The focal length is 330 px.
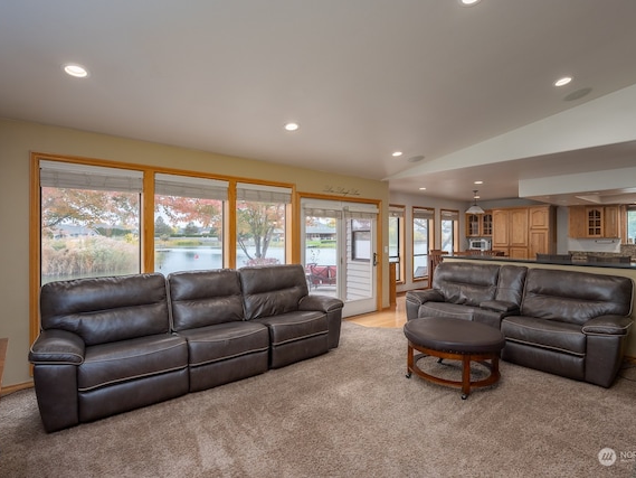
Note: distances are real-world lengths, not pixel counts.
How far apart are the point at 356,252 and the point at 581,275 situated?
3.26 m

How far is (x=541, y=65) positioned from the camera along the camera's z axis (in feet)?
9.18

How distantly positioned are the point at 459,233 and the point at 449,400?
7658 mm

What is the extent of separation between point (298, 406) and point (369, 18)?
2860 millimetres

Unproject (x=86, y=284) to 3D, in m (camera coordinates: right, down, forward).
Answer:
(-2.06, 0.41, 3.03)

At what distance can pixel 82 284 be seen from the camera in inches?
118

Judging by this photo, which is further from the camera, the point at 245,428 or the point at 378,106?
the point at 378,106

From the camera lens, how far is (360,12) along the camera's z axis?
2075mm

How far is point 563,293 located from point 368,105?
3.02 m

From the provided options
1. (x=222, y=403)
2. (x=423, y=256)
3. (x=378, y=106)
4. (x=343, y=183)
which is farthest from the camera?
(x=423, y=256)

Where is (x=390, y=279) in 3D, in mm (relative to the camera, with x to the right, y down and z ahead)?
(1427, 782, 6405)

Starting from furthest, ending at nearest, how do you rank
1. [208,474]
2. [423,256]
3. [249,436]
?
[423,256] > [249,436] > [208,474]

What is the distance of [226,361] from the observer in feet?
9.99

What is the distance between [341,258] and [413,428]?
136 inches

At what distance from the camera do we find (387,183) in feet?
20.1

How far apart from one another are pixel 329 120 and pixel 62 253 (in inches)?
118

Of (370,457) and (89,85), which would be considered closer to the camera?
(370,457)

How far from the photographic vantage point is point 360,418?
8.10ft

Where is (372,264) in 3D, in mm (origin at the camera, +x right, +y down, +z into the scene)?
(996, 461, 5927)

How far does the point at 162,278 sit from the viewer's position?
342cm

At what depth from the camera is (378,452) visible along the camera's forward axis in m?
2.07

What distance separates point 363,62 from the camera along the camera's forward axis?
259 cm

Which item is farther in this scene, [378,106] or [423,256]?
[423,256]
